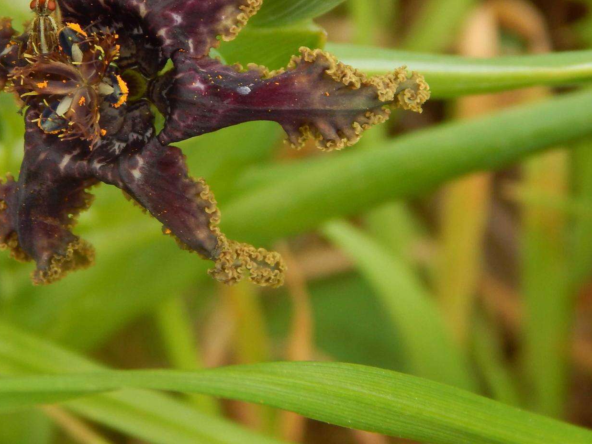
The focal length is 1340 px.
<question>camera to the purple petal at x=284, y=99 distance pls
[cm] Leave out the unit.</question>
<answer>10.5</answer>
<question>From the camera's point of view, is the flower center more than 20 cm away?</question>
<answer>No</answer>
<question>Of pixel x=385, y=177 and the star-shaped flower at x=142, y=74, is the latter farther from the camera?</question>
<answer>No</answer>
<question>I need to know which is nearer the camera, pixel x=497, y=150 or the small fly at x=44, y=18.</question>
<answer>small fly at x=44, y=18</answer>
<question>I need to know: is pixel x=63, y=49 nearer the camera than pixel x=340, y=178 is?</question>
<answer>Yes</answer>
<question>Straight-line distance, the purple petal at x=284, y=99 to the flower center at x=72, y=83, in cm? Leave out the unit.</question>
<answer>1.9</answer>
